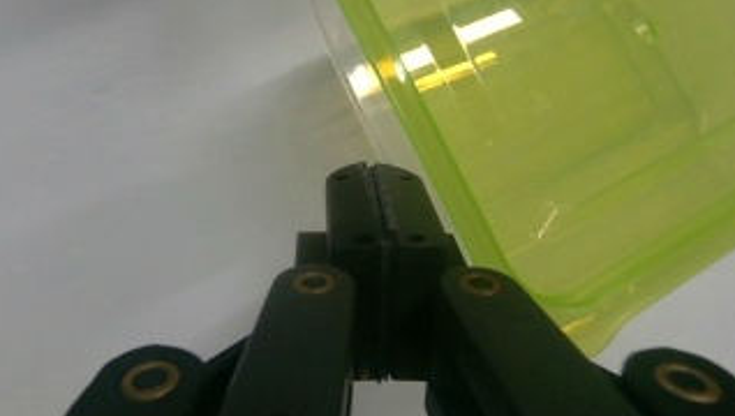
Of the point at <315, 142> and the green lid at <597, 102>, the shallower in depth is the point at <315, 142>.
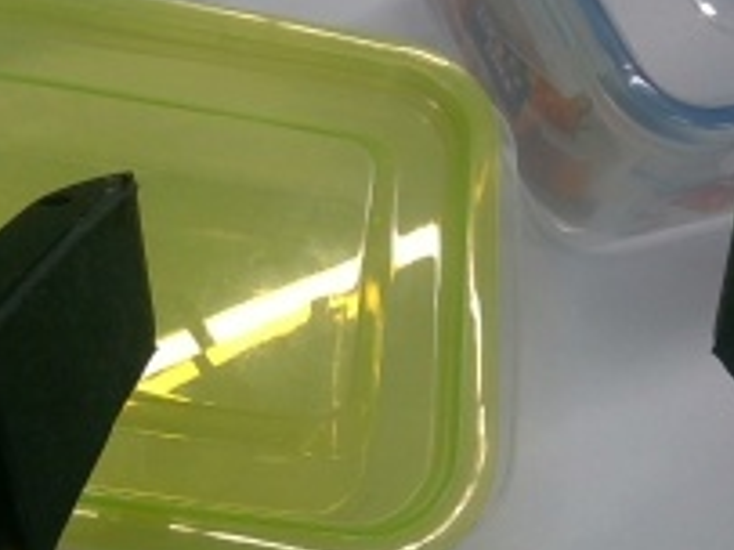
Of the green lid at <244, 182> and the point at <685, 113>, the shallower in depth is the point at <685, 113>.
